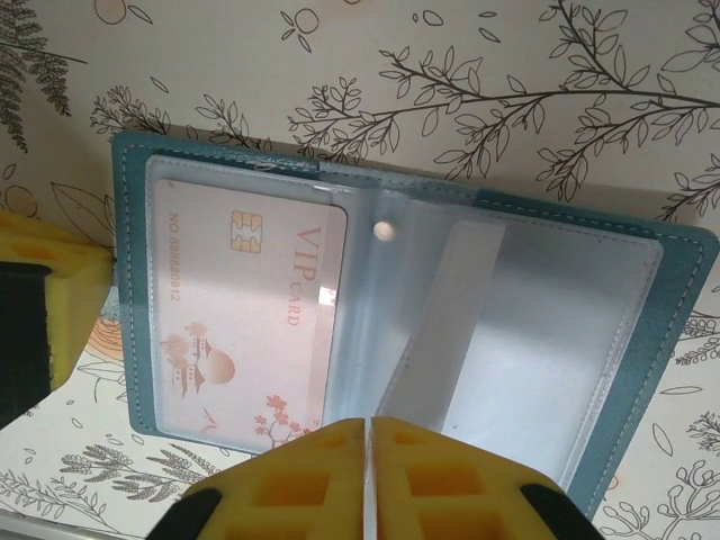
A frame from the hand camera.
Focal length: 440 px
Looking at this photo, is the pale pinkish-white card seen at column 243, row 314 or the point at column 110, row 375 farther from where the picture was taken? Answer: The point at column 110, row 375
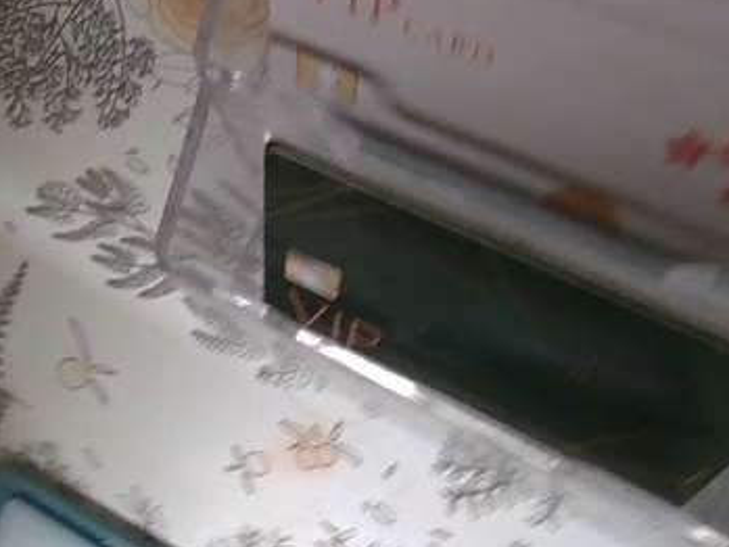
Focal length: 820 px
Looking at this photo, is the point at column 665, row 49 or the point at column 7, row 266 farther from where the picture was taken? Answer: The point at column 7, row 266
